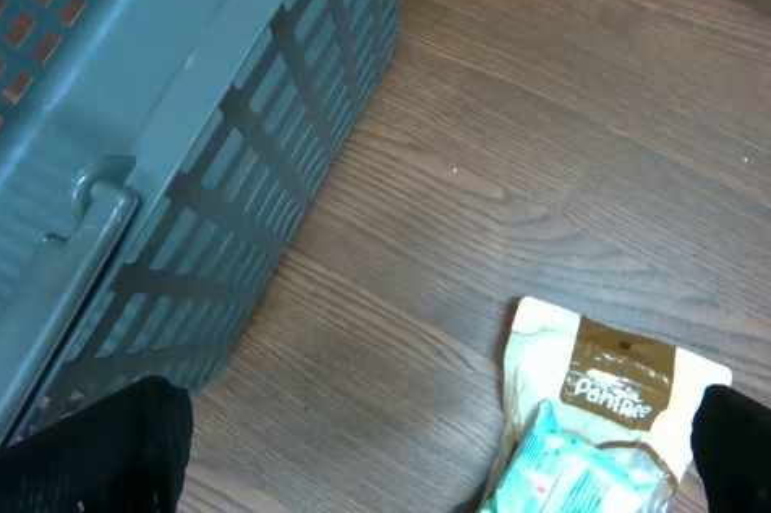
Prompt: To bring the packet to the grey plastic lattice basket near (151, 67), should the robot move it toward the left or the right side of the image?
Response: left

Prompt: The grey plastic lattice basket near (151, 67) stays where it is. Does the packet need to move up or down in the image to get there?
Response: up

